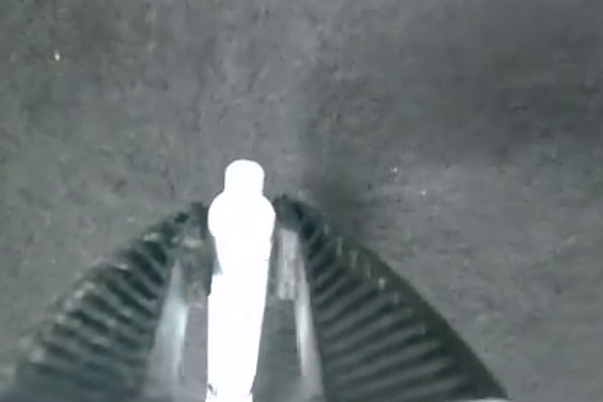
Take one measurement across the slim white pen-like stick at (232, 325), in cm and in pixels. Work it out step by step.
Real size ≈ 1.1 cm
Edges: (209, 325), (261, 327)
Size in pixels = √((261 − 209)² + (327 − 325)²) = 52 px
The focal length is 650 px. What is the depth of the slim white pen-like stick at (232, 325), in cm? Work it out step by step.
Distance from the camera = focal length × real size / size in pixels = 650 × 1.1 / 52 = 13.8 cm
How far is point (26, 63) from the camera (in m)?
0.137
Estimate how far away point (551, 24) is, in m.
0.123
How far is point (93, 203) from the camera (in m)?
0.155
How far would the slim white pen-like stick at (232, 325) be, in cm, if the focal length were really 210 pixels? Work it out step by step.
Distance from the camera = focal length × real size / size in pixels = 210 × 1.1 / 52 = 4.4 cm
